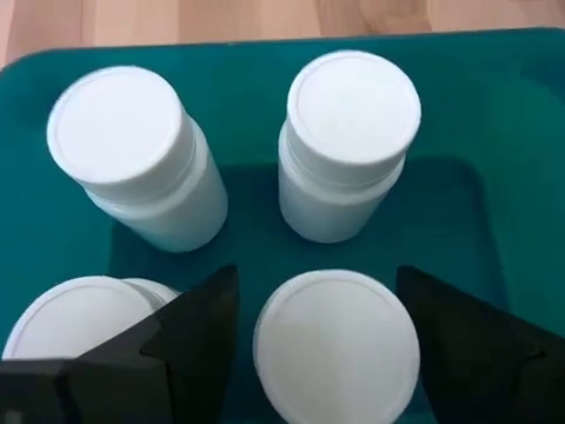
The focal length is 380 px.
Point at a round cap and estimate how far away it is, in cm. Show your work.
Pixel: (334, 343)
Opposite edges: (254, 346), (418, 346)
Apparent size = 418 − 254 = 164 px
True size ≈ 3.5 cm
Depth = focal length × true size ÷ apparent size = 380 × 3.5 ÷ 164 = 8.1 cm
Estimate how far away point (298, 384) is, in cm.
8.0
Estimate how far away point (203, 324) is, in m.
0.073
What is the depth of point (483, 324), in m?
0.070
